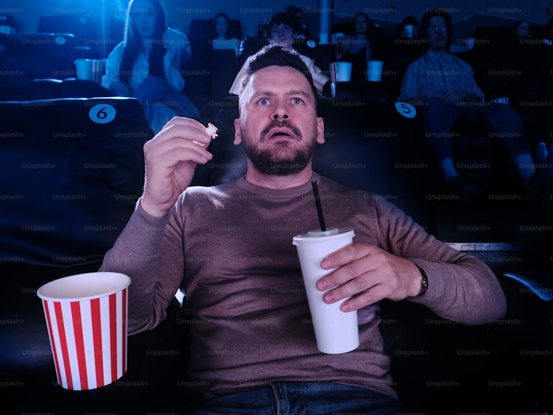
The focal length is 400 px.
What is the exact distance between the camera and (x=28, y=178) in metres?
1.27

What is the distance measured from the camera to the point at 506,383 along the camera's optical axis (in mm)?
882

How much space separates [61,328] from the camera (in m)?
0.70

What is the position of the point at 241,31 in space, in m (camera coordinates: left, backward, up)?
(0.61, -6.98, 3.03)

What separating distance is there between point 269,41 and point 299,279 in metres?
2.89

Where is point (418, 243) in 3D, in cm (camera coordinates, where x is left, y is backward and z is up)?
(-38, -108, -10)

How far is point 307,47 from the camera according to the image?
3.69m

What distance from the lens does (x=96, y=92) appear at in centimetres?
272

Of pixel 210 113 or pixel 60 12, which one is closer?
pixel 210 113

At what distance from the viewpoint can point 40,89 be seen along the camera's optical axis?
2.77 metres

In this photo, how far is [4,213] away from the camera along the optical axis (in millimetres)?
1256

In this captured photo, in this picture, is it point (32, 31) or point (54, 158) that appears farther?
point (32, 31)

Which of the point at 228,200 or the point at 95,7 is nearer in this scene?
the point at 228,200

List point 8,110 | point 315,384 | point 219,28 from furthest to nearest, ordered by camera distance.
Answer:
point 219,28 → point 8,110 → point 315,384

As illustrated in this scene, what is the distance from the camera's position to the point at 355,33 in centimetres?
515

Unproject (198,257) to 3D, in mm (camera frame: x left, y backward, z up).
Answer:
(211, -1107, -137)

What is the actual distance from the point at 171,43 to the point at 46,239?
2.30 m

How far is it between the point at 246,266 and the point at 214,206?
218mm

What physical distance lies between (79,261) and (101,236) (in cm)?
10

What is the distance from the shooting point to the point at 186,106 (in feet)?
9.16

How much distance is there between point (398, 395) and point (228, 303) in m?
0.49

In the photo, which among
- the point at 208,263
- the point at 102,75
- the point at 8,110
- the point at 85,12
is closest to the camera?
the point at 208,263

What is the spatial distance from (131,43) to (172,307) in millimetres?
2514
